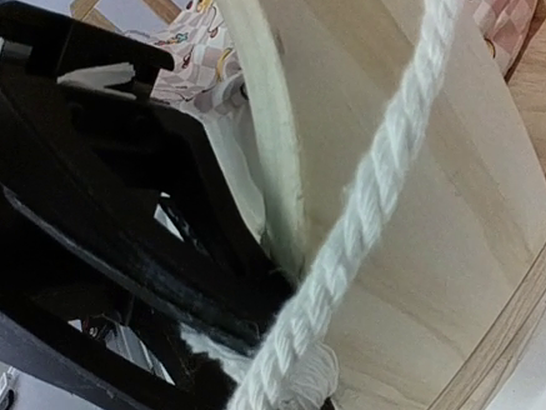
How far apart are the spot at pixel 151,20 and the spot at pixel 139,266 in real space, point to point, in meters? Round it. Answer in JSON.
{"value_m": 0.55}
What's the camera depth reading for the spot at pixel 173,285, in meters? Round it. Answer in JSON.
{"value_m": 0.08}
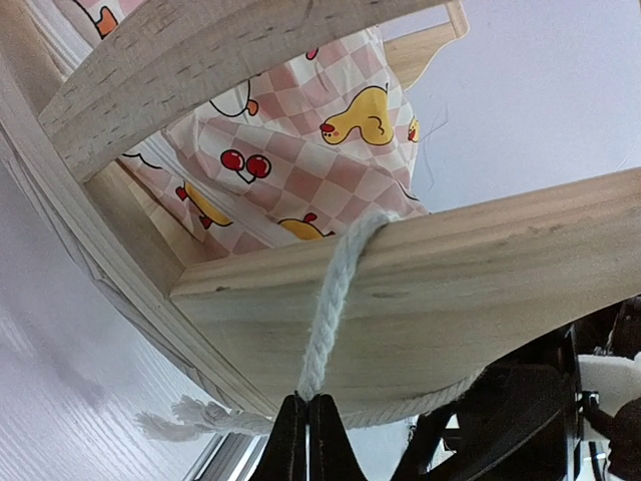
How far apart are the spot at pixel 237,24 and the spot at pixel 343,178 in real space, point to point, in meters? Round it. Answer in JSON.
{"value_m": 0.12}
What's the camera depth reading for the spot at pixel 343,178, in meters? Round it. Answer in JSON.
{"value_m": 0.17}
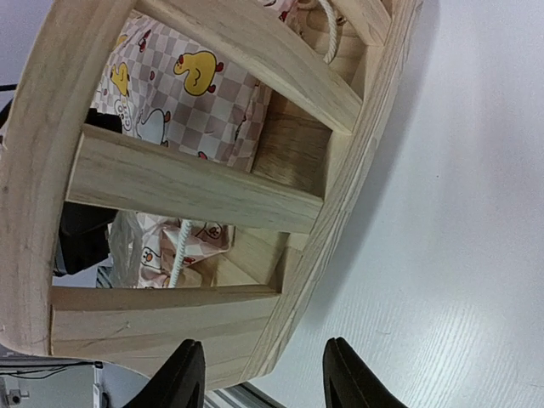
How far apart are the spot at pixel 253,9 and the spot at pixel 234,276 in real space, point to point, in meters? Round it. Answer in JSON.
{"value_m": 0.22}
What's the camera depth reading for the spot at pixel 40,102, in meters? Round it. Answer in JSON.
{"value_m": 0.07}
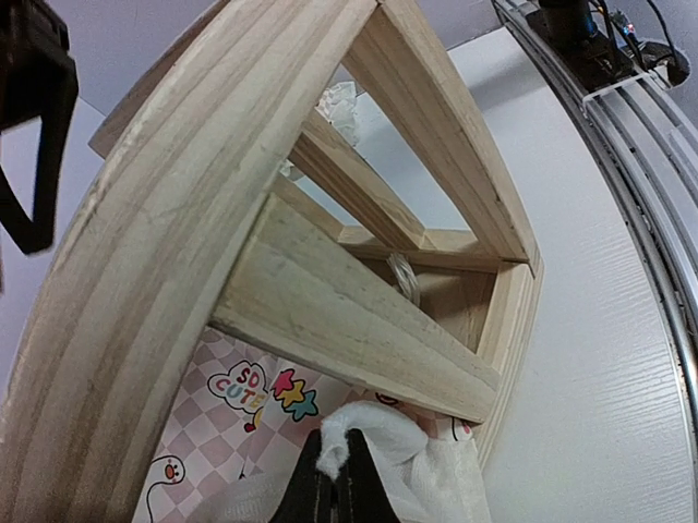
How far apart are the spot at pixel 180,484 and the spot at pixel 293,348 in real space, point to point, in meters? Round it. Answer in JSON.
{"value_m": 0.16}
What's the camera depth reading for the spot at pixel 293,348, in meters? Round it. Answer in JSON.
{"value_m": 0.07}
